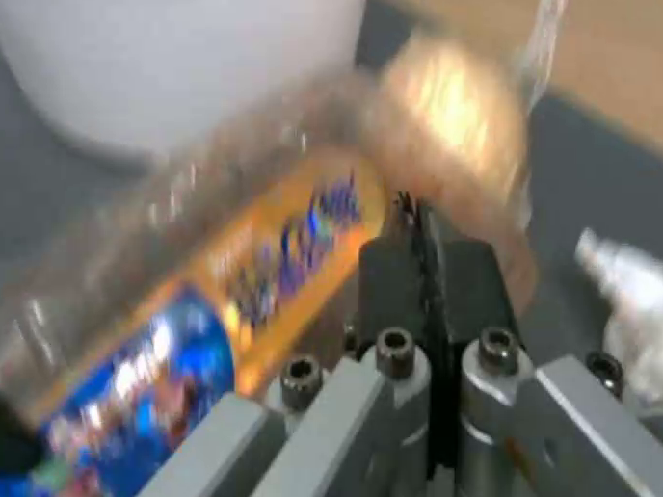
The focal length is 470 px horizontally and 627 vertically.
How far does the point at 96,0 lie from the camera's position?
186 mm

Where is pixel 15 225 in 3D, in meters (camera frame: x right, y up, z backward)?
(-0.132, 0.008, -0.211)

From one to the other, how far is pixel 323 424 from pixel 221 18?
15.8 centimetres

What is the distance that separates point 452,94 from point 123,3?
131mm

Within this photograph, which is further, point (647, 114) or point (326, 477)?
point (647, 114)

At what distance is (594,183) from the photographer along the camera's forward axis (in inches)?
9.35

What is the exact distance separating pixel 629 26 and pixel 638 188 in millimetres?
186

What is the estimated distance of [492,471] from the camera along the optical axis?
90mm

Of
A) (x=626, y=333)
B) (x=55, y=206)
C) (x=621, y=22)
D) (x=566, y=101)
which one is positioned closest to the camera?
(x=626, y=333)

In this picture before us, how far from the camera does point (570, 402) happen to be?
0.070 metres

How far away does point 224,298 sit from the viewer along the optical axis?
0.141 m

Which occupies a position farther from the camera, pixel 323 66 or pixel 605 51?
pixel 605 51

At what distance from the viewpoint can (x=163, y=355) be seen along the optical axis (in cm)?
13.3

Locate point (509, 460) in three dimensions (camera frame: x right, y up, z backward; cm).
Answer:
(3.4, -3.0, -8.7)

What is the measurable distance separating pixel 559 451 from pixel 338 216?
0.096 metres

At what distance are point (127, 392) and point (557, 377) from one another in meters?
0.104

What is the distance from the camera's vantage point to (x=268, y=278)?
14.4 cm

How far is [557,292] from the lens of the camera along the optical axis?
0.640ft

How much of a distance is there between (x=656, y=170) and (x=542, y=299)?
0.388ft

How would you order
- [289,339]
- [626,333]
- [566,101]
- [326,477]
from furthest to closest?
[566,101] → [626,333] → [289,339] → [326,477]

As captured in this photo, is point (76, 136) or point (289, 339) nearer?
point (289, 339)

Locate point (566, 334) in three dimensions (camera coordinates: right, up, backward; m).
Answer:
(0.095, -0.026, -0.183)

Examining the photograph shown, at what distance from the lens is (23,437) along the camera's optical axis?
109mm
